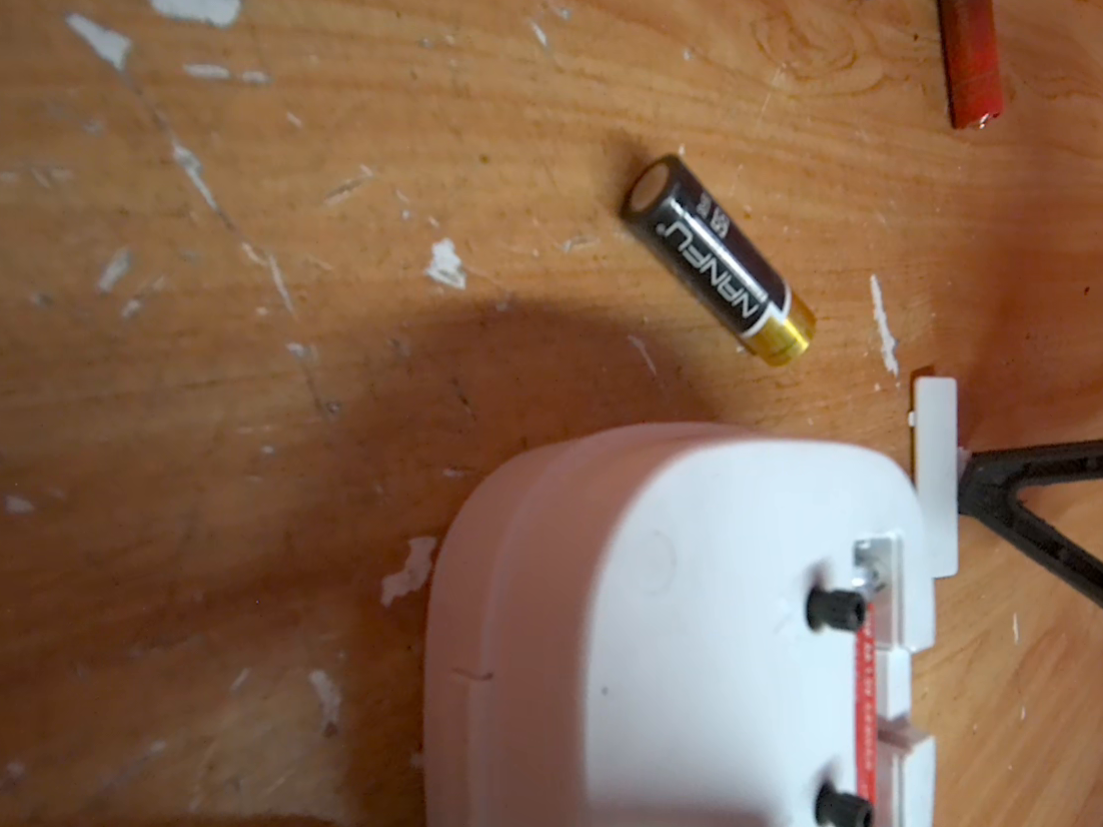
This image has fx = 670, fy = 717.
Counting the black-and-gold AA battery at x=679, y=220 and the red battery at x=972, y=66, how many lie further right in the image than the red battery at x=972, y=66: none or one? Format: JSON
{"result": "none"}

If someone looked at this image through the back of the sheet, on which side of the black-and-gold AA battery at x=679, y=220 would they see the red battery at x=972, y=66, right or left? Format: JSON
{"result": "left"}

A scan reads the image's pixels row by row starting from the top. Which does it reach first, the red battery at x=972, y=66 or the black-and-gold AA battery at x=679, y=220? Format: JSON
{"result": "the red battery"}

